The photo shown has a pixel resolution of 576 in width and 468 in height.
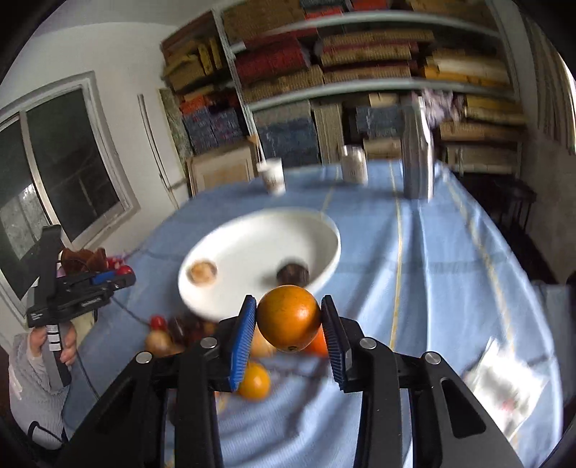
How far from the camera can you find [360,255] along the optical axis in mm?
322

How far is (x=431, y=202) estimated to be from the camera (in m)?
0.386

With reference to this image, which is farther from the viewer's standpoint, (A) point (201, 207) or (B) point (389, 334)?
(A) point (201, 207)

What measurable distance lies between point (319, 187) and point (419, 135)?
0.296 m

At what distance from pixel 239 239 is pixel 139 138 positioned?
1.462m

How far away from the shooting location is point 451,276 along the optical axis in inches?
9.24

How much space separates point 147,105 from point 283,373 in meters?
1.836

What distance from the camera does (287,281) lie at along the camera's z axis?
27.7 centimetres

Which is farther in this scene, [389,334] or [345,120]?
[345,120]

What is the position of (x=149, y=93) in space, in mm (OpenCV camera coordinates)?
(-1058, -1150, 1126)

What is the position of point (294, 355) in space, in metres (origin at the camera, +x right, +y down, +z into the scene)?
(0.005, 0.118, 0.218)

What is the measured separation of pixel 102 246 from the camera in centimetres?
101.0

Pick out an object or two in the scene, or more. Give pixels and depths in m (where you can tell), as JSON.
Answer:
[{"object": "smooth round orange fruit", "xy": [288, 319], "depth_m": 0.107}, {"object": "crumpled white tissue", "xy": [503, 382]}]

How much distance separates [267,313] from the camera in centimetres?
11.2

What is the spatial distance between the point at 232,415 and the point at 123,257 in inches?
34.08

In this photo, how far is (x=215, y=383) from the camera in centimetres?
5.9

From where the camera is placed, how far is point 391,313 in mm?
226

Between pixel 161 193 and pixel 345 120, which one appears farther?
pixel 161 193
